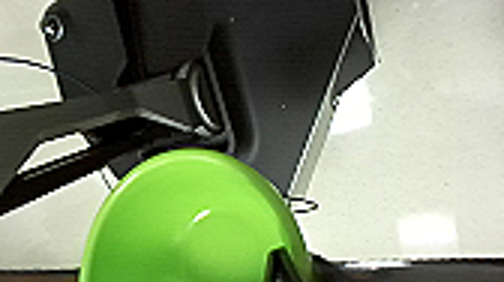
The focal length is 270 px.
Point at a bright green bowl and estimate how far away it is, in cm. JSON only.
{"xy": [187, 226], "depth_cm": 19.3}
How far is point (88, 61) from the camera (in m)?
0.584
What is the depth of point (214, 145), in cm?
46.9
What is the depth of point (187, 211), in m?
0.192
